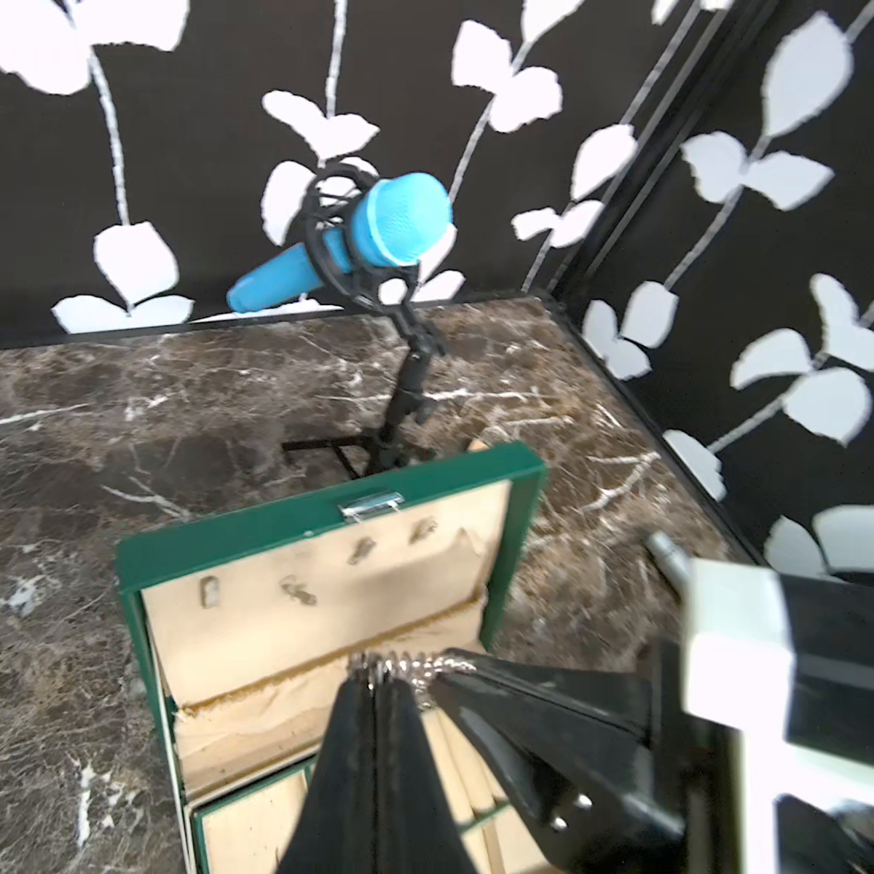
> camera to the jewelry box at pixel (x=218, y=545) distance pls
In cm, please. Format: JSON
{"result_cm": 21.6}
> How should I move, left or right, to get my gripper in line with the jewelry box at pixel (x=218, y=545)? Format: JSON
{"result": "left"}
